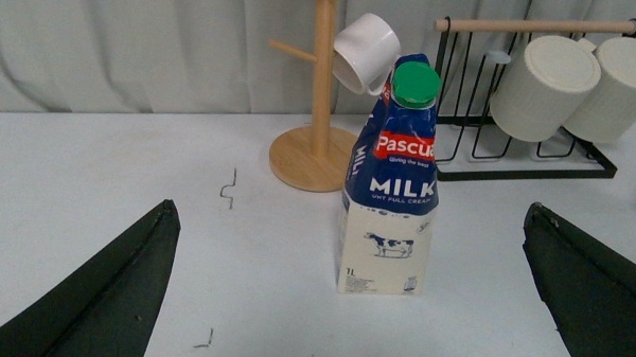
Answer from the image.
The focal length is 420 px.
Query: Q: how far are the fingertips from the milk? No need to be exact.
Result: Distance from the claw tips to the milk is estimated at 0.20 m.
